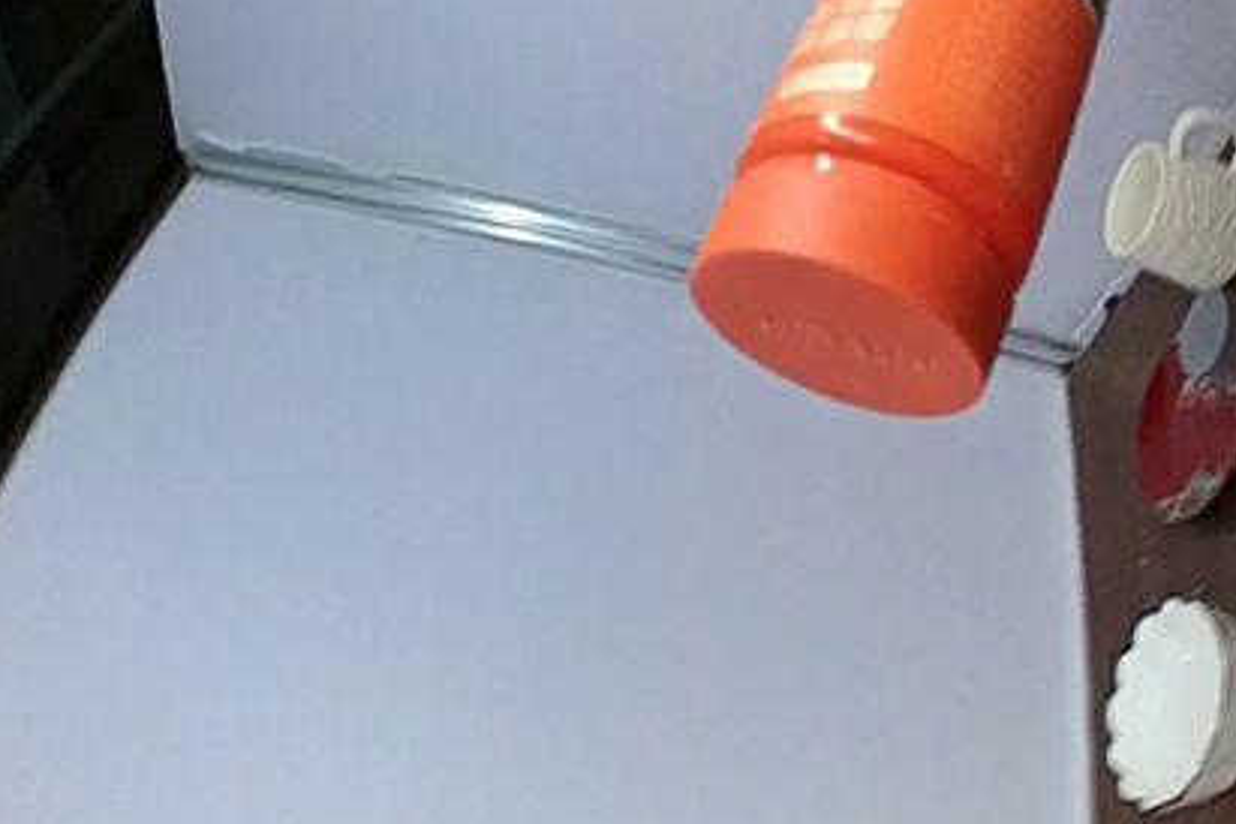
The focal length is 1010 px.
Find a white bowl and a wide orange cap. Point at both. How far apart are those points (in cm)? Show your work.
White bowl: pixel (1186, 702), depth ~ 61.6 cm
Wide orange cap: pixel (840, 272), depth ~ 14.3 cm
Gap in the image plane ~ 34.2 cm
Depth gap = 61.6 - 14.3 = 47.3 cm
Distance = sqrt(gap in the image plane**2 + depth gap**2) = sqrt(34.2**2 + 47.3**2) = 58.4 cm
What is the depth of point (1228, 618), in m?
0.578
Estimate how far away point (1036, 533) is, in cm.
90.4
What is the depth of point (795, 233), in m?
0.145
